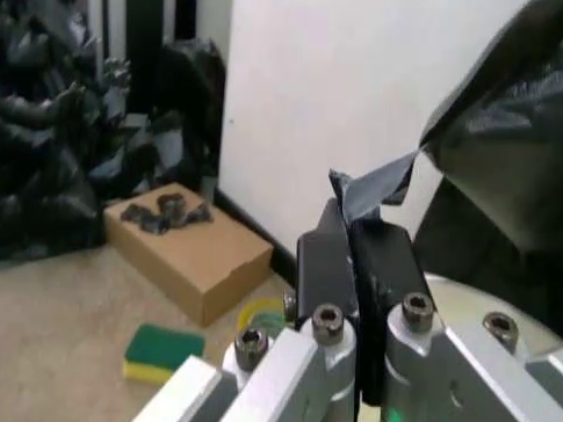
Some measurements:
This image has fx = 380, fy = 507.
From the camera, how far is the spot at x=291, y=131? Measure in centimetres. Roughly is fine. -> Approx. 75 centimetres.
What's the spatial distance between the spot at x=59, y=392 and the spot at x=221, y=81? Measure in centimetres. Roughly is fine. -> Approx. 69 centimetres.
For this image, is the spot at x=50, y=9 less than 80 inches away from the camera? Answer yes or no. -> Yes.
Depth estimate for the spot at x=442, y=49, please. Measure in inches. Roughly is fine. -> Approx. 20 inches.
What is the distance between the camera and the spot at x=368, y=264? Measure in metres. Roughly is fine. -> Approx. 0.11 metres.
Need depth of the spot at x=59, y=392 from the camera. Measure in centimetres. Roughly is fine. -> Approx. 53 centimetres.
